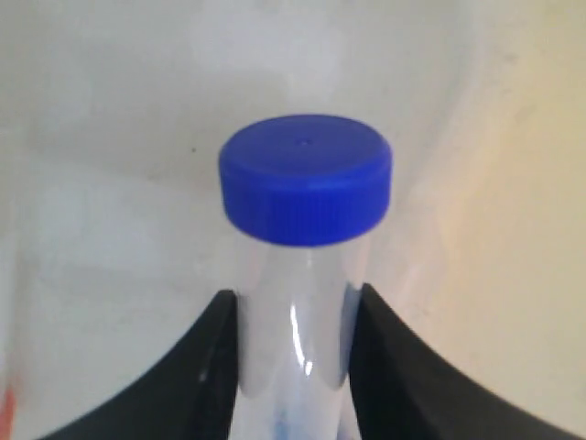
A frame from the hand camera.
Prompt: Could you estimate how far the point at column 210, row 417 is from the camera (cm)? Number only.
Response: 9.3

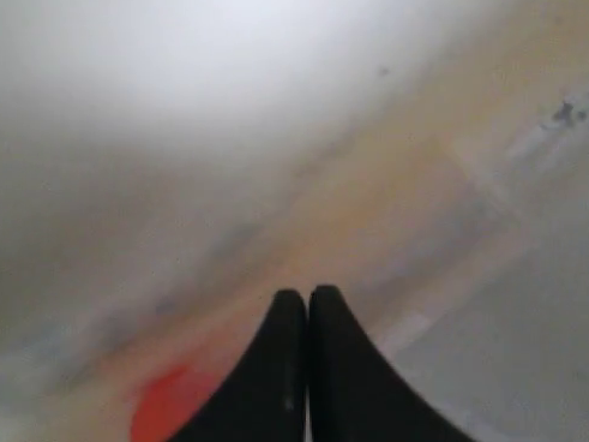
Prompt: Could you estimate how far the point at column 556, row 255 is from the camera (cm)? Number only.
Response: 13.5

